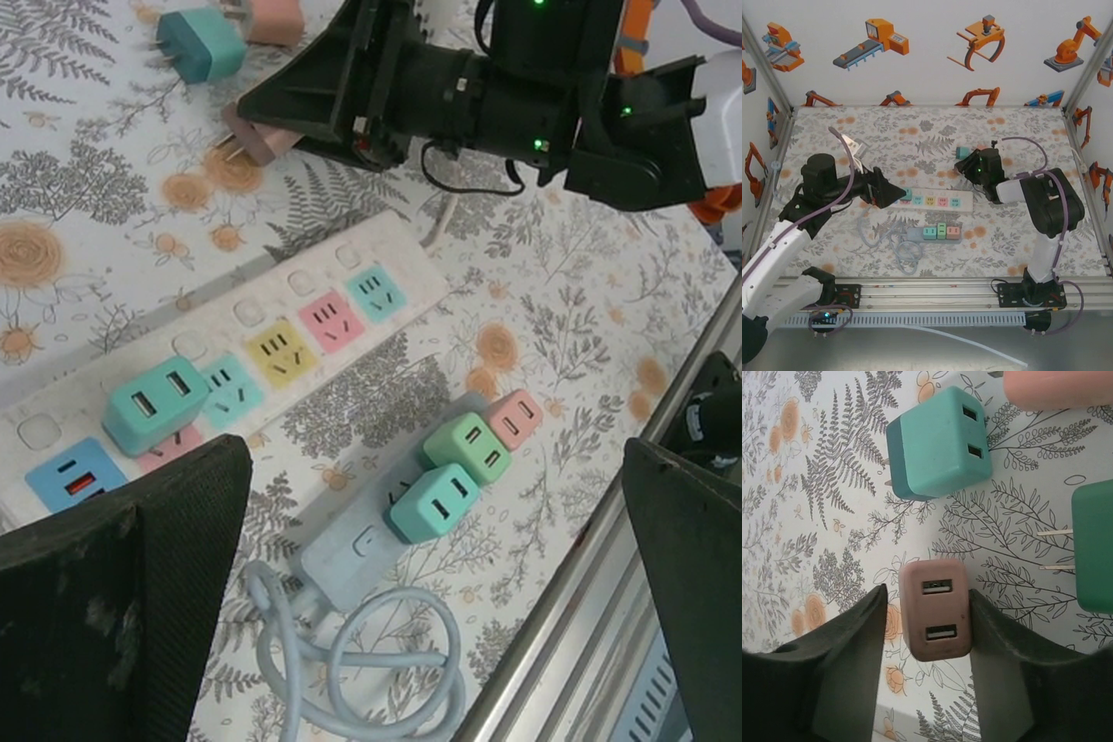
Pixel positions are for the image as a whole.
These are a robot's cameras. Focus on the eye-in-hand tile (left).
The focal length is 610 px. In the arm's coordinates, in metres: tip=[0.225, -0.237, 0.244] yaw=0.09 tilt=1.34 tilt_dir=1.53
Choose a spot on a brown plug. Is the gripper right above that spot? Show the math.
Brown plug: at (257, 139)
Where the gripper would land: (233, 559)
Error right in the image ≈ -0.031 m (measured parallel to the ground, though from here the point appears right of the landing spot)
Error up in the image ≈ 0.274 m
Image right, in the arm's axes = (cos(yaw), sin(yaw)) = (cos(0.09), sin(0.09)) = (0.996, 0.090)
Image up, in the arm's axes = (-sin(yaw), cos(yaw)) = (-0.090, 0.996)
Move = error right · image right + error up · image up = -0.031 · (0.996, 0.090) + 0.274 · (-0.090, 0.996) = (-0.056, 0.270) m
Target = tip + move = (0.225, -0.237) + (-0.056, 0.270) = (0.169, 0.033) m
Distance to move = √((-0.056)² + 0.270²) = 0.276 m
Lined up (within 0.02 m)? 0.276 ≥ 0.02, so no
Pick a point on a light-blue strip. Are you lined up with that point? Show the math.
Light-blue strip: at (345, 544)
Where the gripper would land: (233, 559)
Error right in the image ≈ 0.056 m
Error up in the image ≈ 0.009 m
Image right, in the arm's axes = (cos(yaw), sin(yaw)) = (cos(0.09), sin(0.09)) = (0.996, 0.090)
Image up, in the arm's axes = (-sin(yaw), cos(yaw)) = (-0.090, 0.996)
Move = error right · image right + error up · image up = 0.056 · (0.996, 0.090) + 0.009 · (-0.090, 0.996) = (0.055, 0.014) m
Target = tip + move = (0.225, -0.237) + (0.055, 0.014) = (0.280, -0.223) m
Distance to move = √(0.055² + 0.014²) = 0.057 m
Lined up (within 0.02 m)? 0.057 ≥ 0.02, so no
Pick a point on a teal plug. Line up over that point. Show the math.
Teal plug: at (156, 405)
Where the gripper would land: (233, 559)
Error right in the image ≈ -0.058 m
Error up in the image ≈ 0.053 m
Image right, in the arm's axes = (cos(yaw), sin(yaw)) = (cos(0.09), sin(0.09)) = (0.996, 0.090)
Image up, in the arm's axes = (-sin(yaw), cos(yaw)) = (-0.090, 0.996)
Move = error right · image right + error up · image up = -0.058 · (0.996, 0.090) + 0.053 · (-0.090, 0.996) = (-0.063, 0.048) m
Target = tip + move = (0.225, -0.237) + (-0.063, 0.048) = (0.162, -0.189) m
Distance to move = √((-0.063)² + 0.048²) = 0.079 m
Lined up already (within 0.02 m)? 0.079 ≥ 0.02, so no
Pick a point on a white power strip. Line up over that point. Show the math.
White power strip: at (304, 317)
Where the gripper would land: (233, 559)
Error right in the image ≈ 0.015 m
Error up in the image ≈ 0.143 m
Image right, in the arm's axes = (cos(yaw), sin(yaw)) = (cos(0.09), sin(0.09)) = (0.996, 0.090)
Image up, in the arm's axes = (-sin(yaw), cos(yaw)) = (-0.090, 0.996)
Move = error right · image right + error up · image up = 0.015 · (0.996, 0.090) + 0.143 · (-0.090, 0.996) = (0.002, 0.144) m
Target = tip + move = (0.225, -0.237) + (0.002, 0.144) = (0.227, -0.093) m
Distance to move = √(0.002² + 0.144²) = 0.144 m
Lined up already (within 0.02 m)? 0.144 ≥ 0.02, so no
